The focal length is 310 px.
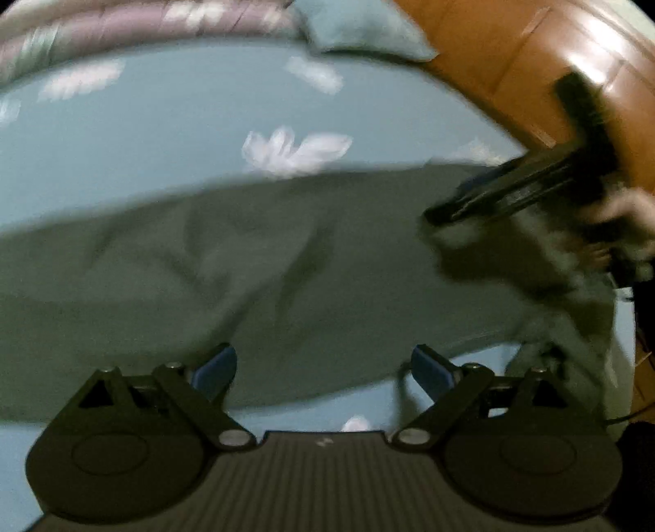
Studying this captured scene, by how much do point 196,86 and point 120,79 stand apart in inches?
5.04

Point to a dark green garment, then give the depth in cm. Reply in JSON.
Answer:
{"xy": [254, 266], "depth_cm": 17.7}

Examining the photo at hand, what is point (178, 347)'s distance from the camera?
0.136 meters

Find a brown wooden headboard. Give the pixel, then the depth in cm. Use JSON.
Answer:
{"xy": [511, 53], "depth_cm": 56.2}

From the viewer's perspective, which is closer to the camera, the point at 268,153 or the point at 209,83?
the point at 268,153

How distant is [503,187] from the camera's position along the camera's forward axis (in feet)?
0.571

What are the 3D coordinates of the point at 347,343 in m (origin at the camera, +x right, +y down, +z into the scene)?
(0.012, 0.038, 0.167)

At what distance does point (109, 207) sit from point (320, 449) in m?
0.209

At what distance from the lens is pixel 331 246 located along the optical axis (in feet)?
0.676

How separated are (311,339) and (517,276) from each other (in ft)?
0.723

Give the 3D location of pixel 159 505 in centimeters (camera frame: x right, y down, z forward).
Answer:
(-2.9, 4.0, 3.6)

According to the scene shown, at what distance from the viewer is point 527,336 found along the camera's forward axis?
0.210 m

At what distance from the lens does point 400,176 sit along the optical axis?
11.35 inches

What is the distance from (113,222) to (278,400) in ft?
0.496

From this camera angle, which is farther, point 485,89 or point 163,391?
point 485,89

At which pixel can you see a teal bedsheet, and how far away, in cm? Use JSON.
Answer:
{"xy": [172, 135], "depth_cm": 23.8}

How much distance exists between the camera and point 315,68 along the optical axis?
0.472m

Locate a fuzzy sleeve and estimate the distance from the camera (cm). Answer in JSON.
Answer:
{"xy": [544, 254], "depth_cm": 29.4}

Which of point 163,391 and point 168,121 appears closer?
point 163,391

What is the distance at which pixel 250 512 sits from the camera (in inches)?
1.53

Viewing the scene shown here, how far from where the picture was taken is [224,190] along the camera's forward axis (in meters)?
0.207
